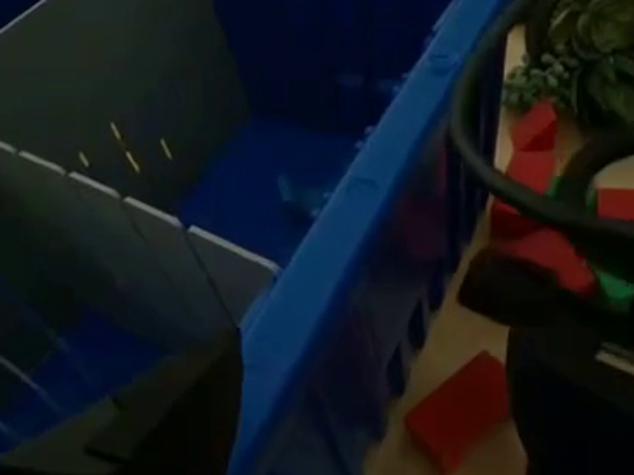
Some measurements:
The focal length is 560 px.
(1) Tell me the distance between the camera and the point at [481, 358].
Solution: 302mm.
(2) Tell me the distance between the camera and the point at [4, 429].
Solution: 338mm.
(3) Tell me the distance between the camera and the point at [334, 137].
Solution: 442mm.
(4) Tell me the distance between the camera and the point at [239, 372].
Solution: 104mm.
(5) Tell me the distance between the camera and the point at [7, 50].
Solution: 301mm.
